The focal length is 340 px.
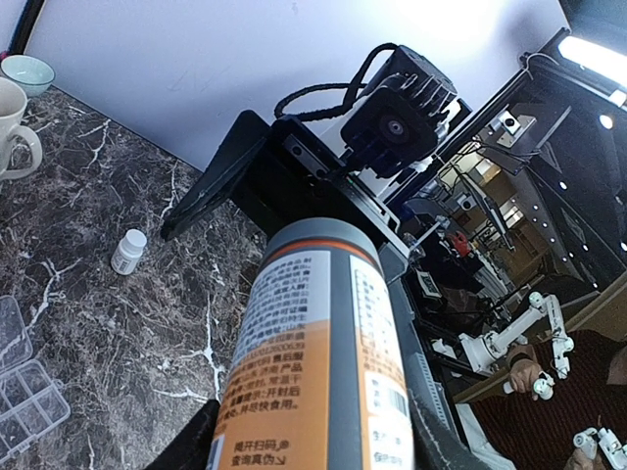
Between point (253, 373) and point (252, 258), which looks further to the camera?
point (252, 258)

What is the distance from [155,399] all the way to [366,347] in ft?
1.100

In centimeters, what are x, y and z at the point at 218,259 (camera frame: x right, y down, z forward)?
(-14.6, 3.9, 55.4)

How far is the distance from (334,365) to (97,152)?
594mm

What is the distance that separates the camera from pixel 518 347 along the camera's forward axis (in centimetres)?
90.8

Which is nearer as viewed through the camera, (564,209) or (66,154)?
(66,154)

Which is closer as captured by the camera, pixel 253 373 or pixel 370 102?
pixel 253 373

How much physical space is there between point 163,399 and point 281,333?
0.327 m

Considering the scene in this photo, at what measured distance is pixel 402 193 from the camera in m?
0.874

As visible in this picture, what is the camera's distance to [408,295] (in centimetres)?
102.7

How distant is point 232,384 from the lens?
0.252 feet

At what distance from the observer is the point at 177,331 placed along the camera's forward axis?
402mm

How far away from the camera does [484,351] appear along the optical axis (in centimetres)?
96.9

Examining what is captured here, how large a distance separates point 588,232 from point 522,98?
4804 millimetres

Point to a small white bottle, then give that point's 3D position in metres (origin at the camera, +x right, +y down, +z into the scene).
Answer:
(128, 252), at (-0.217, 0.019, 0.374)

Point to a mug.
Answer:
(19, 116)

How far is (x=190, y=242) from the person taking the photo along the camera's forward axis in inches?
20.91

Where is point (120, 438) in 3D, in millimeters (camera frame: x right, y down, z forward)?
(-185, 201, 258)

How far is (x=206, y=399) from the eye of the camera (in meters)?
0.362
